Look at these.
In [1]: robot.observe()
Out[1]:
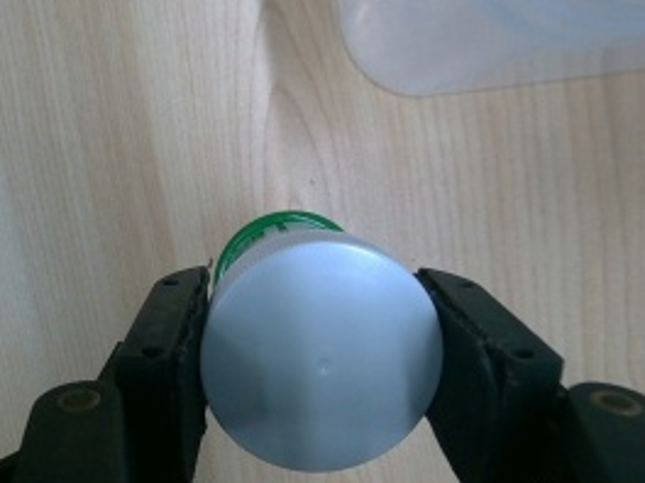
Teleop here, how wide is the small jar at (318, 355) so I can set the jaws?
Roughly 4.0 centimetres.
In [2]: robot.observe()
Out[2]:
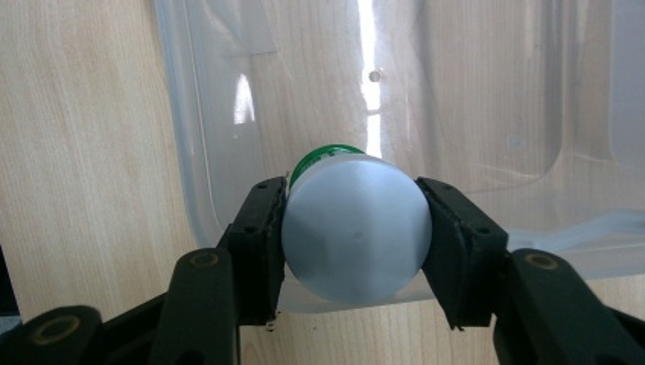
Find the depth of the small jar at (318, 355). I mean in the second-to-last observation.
Looks like 8.5 centimetres.
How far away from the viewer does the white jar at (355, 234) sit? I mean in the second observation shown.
The white jar at (355, 234) sits about 8.6 centimetres away.
